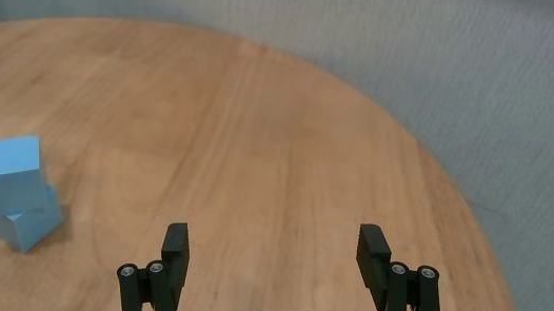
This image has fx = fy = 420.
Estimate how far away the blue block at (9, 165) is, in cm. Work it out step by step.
Real size ≈ 4.1 cm
Edge pixels: (6, 139), (15, 213)
Apparent size = √((15 − 6)² + (213 − 139)²) = 75 px
Distance = focal length × real size / apparent size = 420 × 4.1 / 75 = 23.0 cm
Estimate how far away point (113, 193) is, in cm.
29.1
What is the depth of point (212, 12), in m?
0.518
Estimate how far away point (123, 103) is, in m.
0.377
